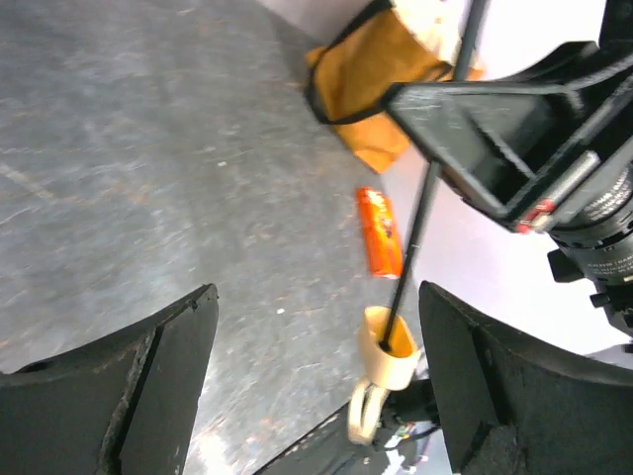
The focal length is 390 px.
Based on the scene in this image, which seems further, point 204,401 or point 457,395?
point 204,401

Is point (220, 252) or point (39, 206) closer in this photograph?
point (39, 206)

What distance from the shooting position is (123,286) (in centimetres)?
34.6

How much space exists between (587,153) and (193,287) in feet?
1.17

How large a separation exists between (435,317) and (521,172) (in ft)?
0.35

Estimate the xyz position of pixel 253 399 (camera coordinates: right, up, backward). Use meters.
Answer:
(-0.075, -0.176, -0.422)

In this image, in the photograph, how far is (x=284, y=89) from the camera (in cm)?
68.2

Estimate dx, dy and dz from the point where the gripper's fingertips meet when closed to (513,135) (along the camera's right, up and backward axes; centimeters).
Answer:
(9.5, 7.0, -3.8)

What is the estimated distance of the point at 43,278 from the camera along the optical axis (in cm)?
29.7

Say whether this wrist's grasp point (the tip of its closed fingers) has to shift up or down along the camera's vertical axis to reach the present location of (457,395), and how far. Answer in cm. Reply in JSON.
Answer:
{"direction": "down", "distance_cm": 2.1}

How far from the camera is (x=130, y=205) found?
37.5 centimetres

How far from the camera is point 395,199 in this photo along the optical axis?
93.5 cm

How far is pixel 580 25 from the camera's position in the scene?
728mm

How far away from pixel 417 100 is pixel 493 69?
2.539ft

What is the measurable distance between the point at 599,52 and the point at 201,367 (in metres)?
0.23

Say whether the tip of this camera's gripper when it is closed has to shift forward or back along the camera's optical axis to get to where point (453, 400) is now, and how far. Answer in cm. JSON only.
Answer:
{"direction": "back", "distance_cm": 4.6}

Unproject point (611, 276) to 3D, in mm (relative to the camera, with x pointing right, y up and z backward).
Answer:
(188, -25, -248)

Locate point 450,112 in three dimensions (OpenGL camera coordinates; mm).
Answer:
(58, 57, -175)

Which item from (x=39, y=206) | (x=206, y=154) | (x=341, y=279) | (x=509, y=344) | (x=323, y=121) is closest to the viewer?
(x=509, y=344)

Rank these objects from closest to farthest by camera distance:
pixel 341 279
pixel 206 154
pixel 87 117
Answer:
pixel 87 117
pixel 206 154
pixel 341 279

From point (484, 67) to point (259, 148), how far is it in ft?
1.82

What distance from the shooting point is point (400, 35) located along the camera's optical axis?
623 mm

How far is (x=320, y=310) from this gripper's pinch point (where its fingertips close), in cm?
42.7

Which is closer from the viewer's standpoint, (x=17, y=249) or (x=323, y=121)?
(x=17, y=249)

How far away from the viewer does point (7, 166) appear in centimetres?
30.1

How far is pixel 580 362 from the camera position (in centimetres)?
7.1

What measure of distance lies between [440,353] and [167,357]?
7.6cm
